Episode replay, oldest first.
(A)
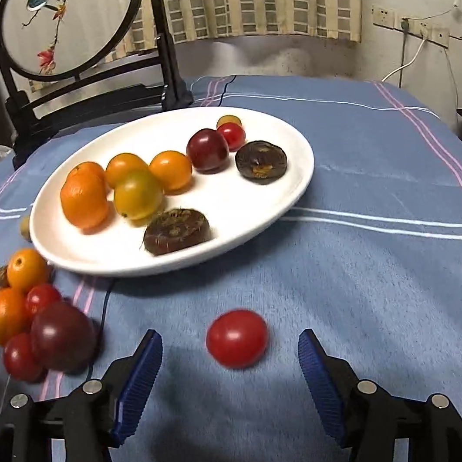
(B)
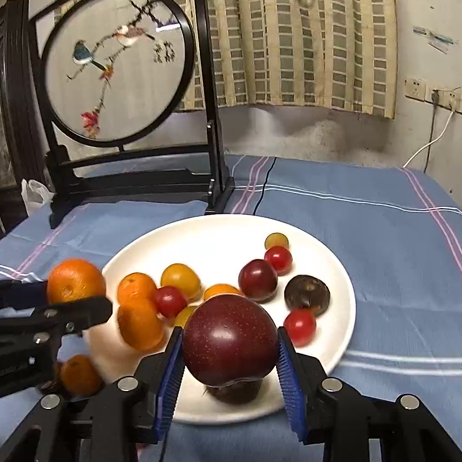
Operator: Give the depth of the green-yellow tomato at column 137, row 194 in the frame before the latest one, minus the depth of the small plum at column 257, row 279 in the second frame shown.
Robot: -69 millimeters
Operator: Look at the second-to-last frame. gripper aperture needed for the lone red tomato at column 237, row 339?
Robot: 30 millimeters
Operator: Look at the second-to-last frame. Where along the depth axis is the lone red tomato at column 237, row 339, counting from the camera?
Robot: 118 millimeters
